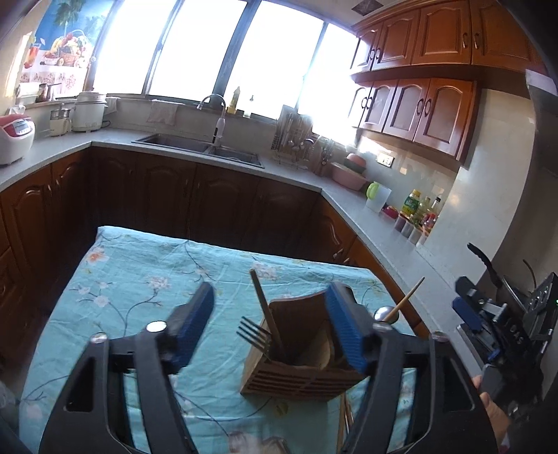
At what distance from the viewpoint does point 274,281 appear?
466 mm

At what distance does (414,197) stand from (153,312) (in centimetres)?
132.1

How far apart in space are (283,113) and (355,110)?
23.11 inches

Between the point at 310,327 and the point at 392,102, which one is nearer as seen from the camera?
the point at 310,327

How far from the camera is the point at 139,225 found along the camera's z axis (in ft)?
3.829

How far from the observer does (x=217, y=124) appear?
1.316 m

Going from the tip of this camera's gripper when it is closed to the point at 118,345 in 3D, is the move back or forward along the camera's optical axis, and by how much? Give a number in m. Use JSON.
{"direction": "back", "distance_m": 0.070}

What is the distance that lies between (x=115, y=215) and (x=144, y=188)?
0.967ft

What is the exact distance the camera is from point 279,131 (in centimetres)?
135.9

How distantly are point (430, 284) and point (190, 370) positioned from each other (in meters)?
0.742

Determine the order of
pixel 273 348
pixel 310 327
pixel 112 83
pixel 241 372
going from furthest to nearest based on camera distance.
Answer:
pixel 112 83 > pixel 241 372 > pixel 310 327 > pixel 273 348

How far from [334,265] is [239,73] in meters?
1.628

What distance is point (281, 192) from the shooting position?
1.188m

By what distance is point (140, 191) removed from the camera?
3.490 ft

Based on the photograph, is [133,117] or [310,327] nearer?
[310,327]

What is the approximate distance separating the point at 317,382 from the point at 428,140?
1062 millimetres

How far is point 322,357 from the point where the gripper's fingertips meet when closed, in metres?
0.135

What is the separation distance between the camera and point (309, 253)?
120.7cm

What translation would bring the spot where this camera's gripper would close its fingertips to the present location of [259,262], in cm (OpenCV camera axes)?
(-2.1, 4.3, 38.1)

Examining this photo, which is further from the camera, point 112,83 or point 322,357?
point 112,83

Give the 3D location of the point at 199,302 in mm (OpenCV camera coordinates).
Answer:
(-32, 34, 93)

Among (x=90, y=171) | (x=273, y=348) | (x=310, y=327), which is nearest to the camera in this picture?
(x=273, y=348)

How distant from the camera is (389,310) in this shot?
23.6 cm

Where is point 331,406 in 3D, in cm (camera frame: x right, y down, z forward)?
(9.7, 27.3, 23.7)

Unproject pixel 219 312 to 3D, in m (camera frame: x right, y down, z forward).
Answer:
(-0.086, 0.146, 0.351)

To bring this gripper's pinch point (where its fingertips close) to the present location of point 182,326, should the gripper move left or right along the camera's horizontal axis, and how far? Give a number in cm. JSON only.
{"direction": "left", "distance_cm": 3.4}

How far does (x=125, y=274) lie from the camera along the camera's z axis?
0.339 m
